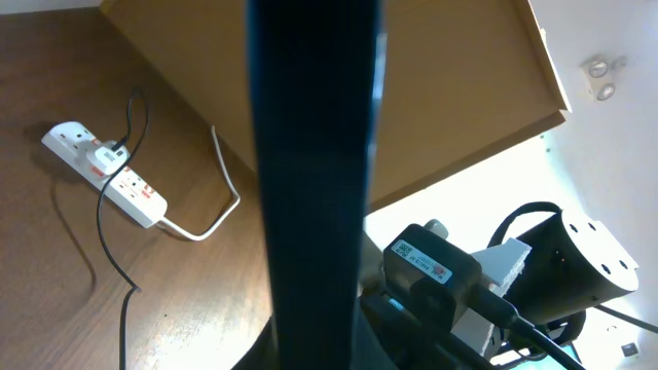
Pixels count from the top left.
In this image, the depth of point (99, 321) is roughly 17in.
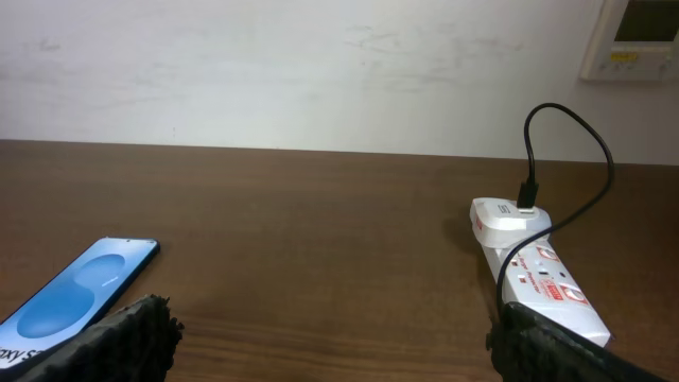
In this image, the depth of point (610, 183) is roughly 20in.
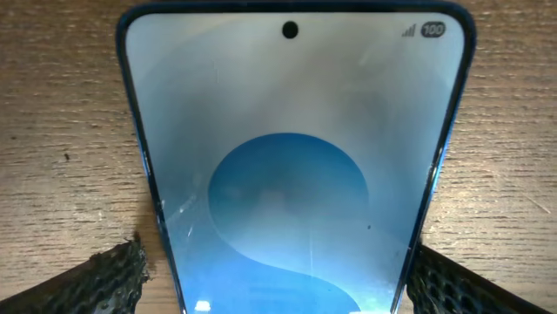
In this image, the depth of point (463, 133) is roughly 3in.
